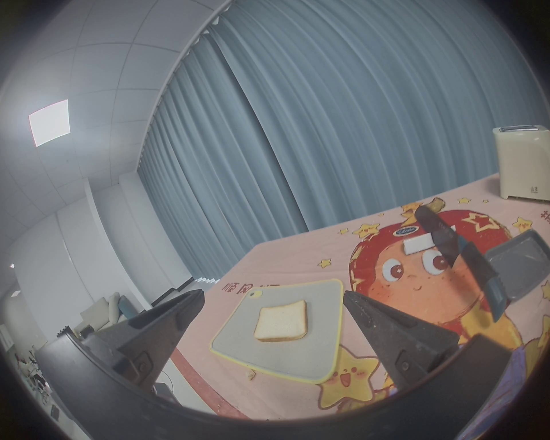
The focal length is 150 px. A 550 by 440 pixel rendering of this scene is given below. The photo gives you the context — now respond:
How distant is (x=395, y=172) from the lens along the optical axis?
2.326ft

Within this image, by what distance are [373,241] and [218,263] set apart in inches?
83.82

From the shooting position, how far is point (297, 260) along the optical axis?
432mm

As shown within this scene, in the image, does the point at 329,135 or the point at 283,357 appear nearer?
the point at 283,357

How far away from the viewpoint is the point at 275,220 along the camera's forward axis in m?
1.243

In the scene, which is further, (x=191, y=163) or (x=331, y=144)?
(x=191, y=163)

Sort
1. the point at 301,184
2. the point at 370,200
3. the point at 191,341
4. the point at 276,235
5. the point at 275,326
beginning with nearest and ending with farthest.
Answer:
1. the point at 275,326
2. the point at 191,341
3. the point at 370,200
4. the point at 301,184
5. the point at 276,235

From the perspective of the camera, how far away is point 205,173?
1.442m

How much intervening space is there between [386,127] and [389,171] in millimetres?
262

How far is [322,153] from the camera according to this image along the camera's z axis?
904 millimetres

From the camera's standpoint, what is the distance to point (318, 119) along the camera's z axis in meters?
0.796

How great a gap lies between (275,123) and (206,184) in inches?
38.60

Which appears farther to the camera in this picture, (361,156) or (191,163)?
(191,163)

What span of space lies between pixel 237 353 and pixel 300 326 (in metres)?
0.123

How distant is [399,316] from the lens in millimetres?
51

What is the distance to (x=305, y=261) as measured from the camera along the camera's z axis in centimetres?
40.4

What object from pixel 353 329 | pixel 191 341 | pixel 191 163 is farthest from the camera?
pixel 191 163

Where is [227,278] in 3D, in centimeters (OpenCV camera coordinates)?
(-18.2, 22.4, 53.5)

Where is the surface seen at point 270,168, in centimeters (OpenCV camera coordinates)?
(-2.9, -37.2, 104.8)

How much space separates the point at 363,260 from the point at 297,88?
1.042 meters

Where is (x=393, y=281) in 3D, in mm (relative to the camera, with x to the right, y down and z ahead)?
(200, 104, 198)

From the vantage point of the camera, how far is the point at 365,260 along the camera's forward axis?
284mm

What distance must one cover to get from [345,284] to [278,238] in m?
1.070
